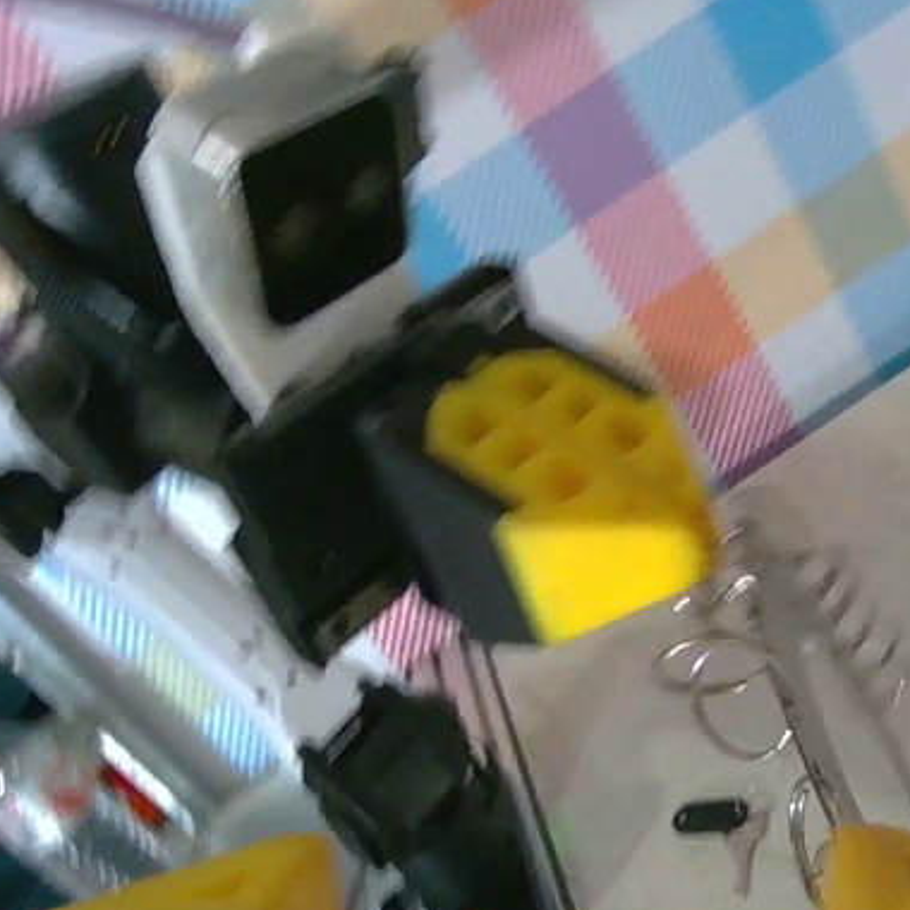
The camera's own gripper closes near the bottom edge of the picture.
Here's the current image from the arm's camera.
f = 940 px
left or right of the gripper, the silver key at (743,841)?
right
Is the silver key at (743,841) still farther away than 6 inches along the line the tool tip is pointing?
Yes
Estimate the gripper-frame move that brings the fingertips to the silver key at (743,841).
3.6 inches right, 11.7 inches down and 12.1 inches forward
